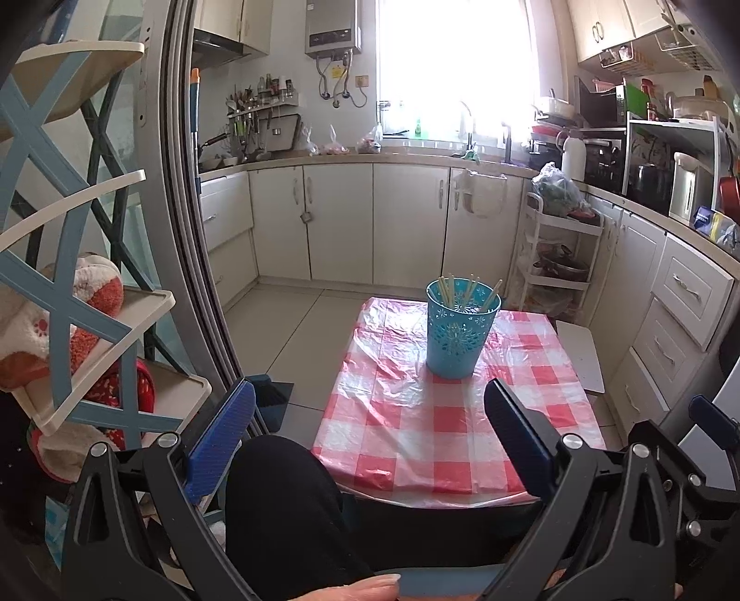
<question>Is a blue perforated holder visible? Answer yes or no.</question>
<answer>yes</answer>
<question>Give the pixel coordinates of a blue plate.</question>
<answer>I can't tell, because I don't see any blue plate.</answer>
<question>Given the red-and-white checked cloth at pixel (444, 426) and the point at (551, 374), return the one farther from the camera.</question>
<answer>The point at (551, 374) is further away.</answer>
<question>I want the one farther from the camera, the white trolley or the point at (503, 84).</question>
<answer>The point at (503, 84).</answer>
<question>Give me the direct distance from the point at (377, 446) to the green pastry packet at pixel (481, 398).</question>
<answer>I don't see a green pastry packet.</answer>
